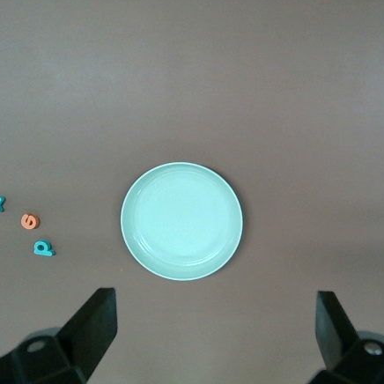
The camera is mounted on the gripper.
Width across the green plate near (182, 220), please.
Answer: 20.1 cm
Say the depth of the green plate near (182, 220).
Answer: 57.4 cm
